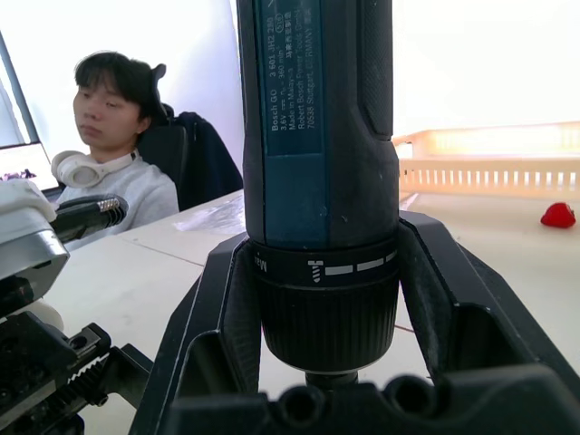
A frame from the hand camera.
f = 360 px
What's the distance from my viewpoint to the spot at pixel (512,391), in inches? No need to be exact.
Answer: About 2 in
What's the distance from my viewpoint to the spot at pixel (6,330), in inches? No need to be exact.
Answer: About 5 in
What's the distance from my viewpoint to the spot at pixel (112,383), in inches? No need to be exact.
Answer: About 6 in
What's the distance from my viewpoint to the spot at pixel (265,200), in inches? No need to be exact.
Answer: About 3 in
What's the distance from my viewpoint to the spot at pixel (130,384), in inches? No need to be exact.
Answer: About 6 in
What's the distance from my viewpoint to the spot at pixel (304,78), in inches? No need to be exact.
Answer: About 3 in
